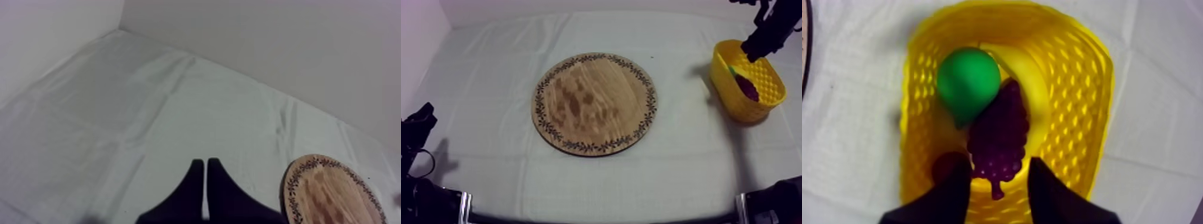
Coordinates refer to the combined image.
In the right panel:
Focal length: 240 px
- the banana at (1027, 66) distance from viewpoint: 24.9 centimetres.
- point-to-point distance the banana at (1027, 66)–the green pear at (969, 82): 7.1 centimetres.
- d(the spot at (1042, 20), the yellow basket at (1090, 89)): 8.7 centimetres.
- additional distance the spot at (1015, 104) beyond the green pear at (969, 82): 3.4 centimetres.
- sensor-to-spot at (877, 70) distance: 24.3 centimetres.
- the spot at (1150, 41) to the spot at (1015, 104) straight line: 26.3 centimetres.
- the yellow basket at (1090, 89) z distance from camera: 22.8 centimetres.
